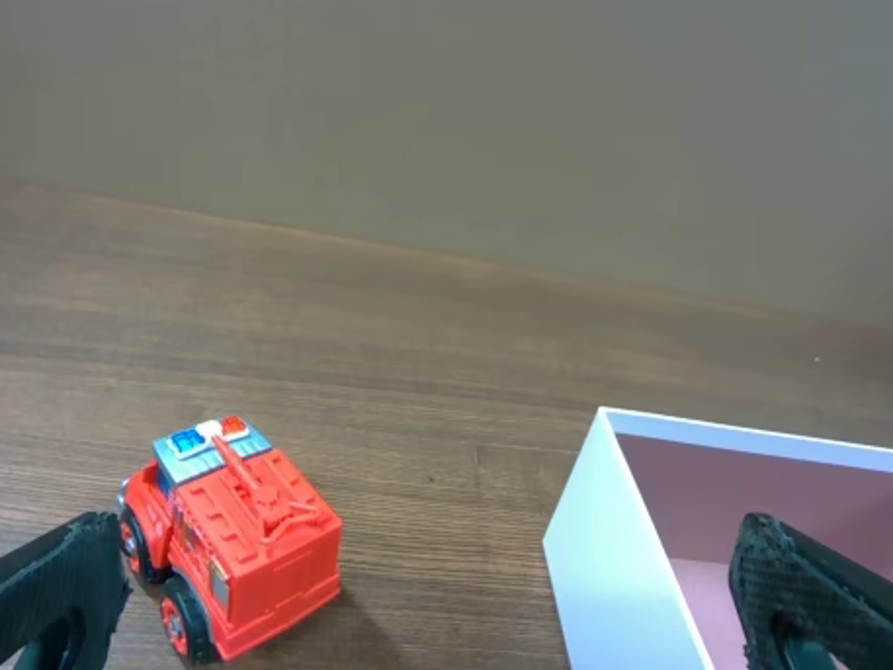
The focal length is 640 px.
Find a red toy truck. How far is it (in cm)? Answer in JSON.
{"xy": [231, 530], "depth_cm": 20.0}
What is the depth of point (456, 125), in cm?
56.2
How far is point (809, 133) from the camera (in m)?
0.58
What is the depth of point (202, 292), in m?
0.48
